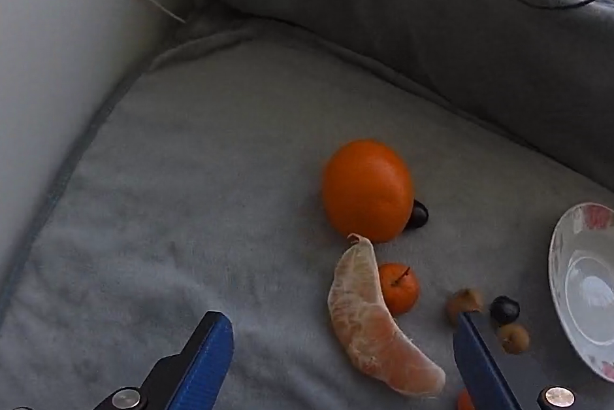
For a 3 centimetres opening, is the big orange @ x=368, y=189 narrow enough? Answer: no
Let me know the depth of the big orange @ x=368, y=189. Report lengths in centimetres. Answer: approx. 26.0 centimetres
